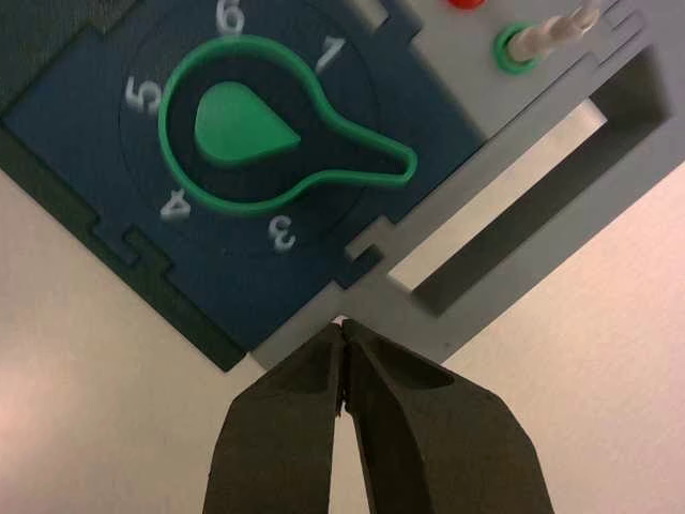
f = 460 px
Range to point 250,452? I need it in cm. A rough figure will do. 7
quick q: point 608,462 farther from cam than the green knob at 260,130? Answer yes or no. yes
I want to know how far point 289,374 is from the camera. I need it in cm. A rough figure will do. 10
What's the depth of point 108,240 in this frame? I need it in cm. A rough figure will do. 13
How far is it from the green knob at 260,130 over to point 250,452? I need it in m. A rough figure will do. 0.09
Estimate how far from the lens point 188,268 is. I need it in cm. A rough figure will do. 14
